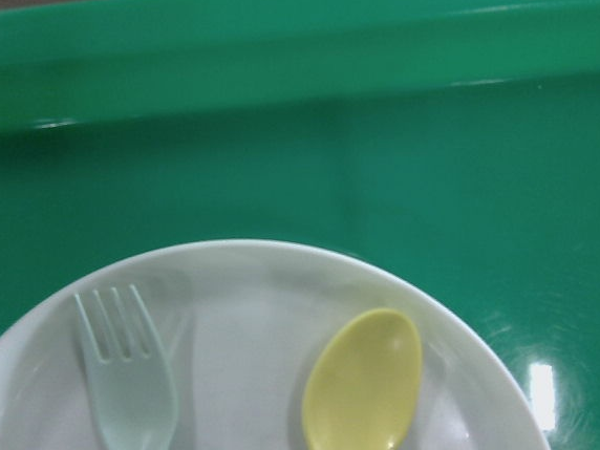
Give a pixel on the pale fork, and its distance along the optical axis in mm. It may not be in the frame, in which case answer 'none'.
(127,400), 145 mm
Where in the image do you see a white plate, and how far from the camera (in mm)? It may not be in the frame, in which case answer 'none'.
(261,284), 149 mm
100 mm: is pixel (272,260) farther than that from the camera? (Y/N)
Y
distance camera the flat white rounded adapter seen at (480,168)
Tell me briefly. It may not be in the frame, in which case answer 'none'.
none
Using depth, how far is pixel (14,102) from pixel (143,149)? Tell me briefly.
Somewhere around 37 mm.
If you measured straight from pixel (89,361) to the spoon seen at (365,393) with a ruler, what would you get? Tell me briefly. It may not be in the frame, in which case answer 'none'.
That's roughly 83 mm.
Find a green tray. Give the pixel, then the depth in mm. It may not be in the frame, in which case answer 'none'.
(272,157), 154 mm
